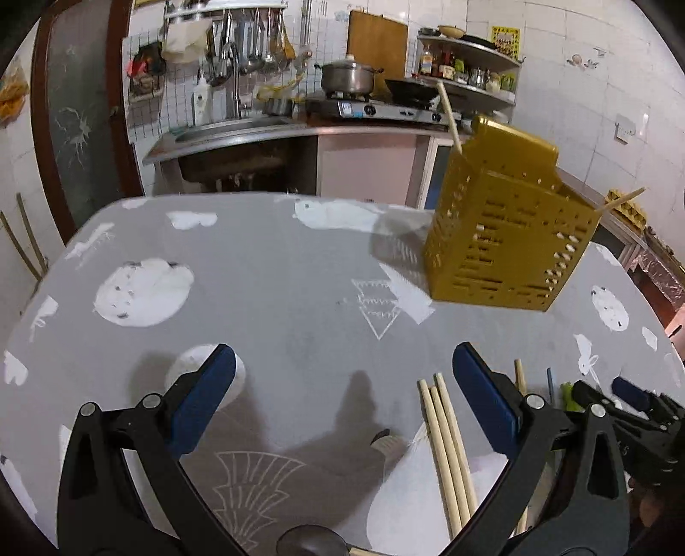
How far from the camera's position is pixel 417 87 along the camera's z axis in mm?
1061

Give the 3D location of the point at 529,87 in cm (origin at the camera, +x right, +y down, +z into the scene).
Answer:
(126.9, -125.6, 110.7)

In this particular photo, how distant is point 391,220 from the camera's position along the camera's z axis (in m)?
0.323

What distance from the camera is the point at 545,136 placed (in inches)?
46.65

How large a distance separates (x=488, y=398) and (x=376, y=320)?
5.41 inches

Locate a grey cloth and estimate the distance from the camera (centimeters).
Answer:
(274, 291), 22.3 centimeters

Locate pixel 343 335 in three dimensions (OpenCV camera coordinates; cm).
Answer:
(0.1, 4.7, 19.7)

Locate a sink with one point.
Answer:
[231, 128]

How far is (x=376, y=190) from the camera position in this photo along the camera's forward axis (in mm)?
1224

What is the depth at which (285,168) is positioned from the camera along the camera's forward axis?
970 millimetres

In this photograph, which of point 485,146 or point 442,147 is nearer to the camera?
point 485,146

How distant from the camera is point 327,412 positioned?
5.91 inches

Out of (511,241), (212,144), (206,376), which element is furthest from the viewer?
(212,144)

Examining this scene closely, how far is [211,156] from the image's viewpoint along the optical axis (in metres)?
0.775

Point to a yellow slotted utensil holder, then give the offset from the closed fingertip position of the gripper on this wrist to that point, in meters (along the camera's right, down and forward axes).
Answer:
(510,231), offset (0.135, -0.068, 0.051)

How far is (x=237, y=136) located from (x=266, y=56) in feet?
2.107

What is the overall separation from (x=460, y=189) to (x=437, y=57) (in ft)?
6.006

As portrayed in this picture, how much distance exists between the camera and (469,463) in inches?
4.80

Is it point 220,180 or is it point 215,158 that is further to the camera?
point 220,180

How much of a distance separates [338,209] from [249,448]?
0.280m
